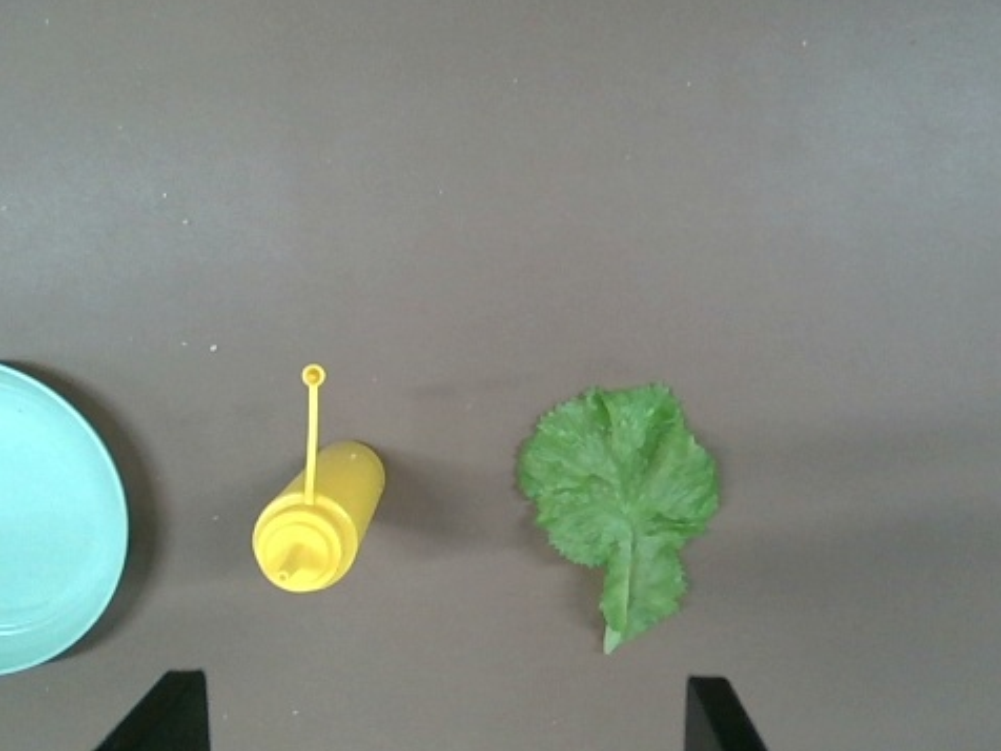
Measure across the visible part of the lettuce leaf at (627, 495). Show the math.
Physical size ≈ 14.3 cm
Edge pixels: (575, 399), (682, 597)
Size in the image = √((682 - 575)² + (597 - 399)²) = 225 px
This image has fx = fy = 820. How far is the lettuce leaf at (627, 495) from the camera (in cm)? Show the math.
Depth = focal length × physical size / size in the image = 820 × 14.3 / 225 = 52.1 cm
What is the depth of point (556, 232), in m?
0.488
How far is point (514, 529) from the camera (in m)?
0.513
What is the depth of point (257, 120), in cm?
47.9
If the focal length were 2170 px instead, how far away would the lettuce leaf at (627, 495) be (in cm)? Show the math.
Depth = focal length × physical size / size in the image = 2170 × 14.3 / 225 = 137.9 cm
